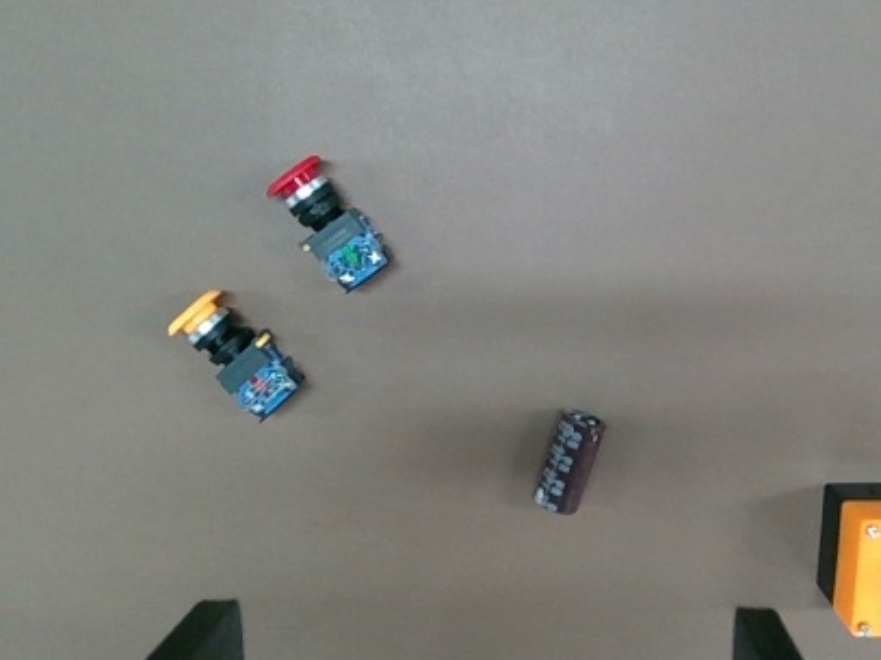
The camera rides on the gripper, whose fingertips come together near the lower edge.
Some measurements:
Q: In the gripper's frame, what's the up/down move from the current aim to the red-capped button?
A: The gripper's vertical error to the red-capped button, expressed in its own frame, is 4.3 inches up.
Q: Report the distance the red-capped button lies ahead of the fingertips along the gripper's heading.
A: The axial distance from the jaws to the red-capped button is 13.4 inches.
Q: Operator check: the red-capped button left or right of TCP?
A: Relative to the gripper, the red-capped button is on the left.
